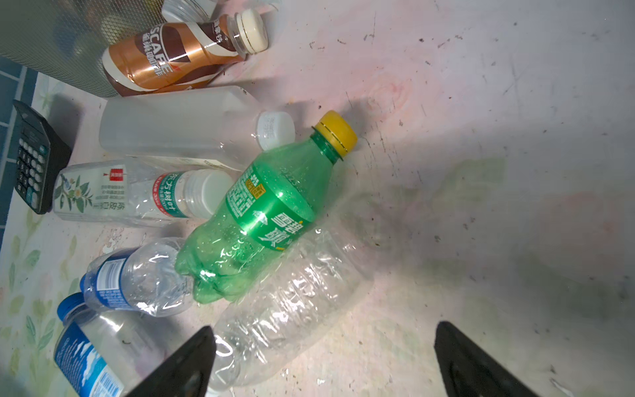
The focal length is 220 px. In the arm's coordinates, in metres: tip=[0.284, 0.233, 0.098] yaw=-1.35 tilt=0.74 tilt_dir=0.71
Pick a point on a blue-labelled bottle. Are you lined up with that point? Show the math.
Blue-labelled bottle: pixel (137, 275)
Where the gripper would land if it went straight down: (364, 296)
Gap right in the image: about -0.177 m
Gap up in the image: about 0.015 m
Image right, in the arm's axes = (cos(yaw), sin(yaw)) = (cos(-1.35), sin(-1.35)) = (0.219, -0.976)
Image up, in the arm's axes = (-sin(yaw), cos(yaw)) = (0.976, 0.219)
Move = gap right * image right + gap up * image up = -0.177 * (0.219, -0.976) + 0.015 * (0.976, 0.219) = (-0.024, 0.176) m
Goal = tip + move = (0.284, 0.233) + (-0.024, 0.176) = (0.260, 0.409) m
Distance to move = sqrt((-0.024)^2 + 0.176^2) = 0.178 m
Lined up (within 0.02 m)? 0.178 >= 0.02, so no
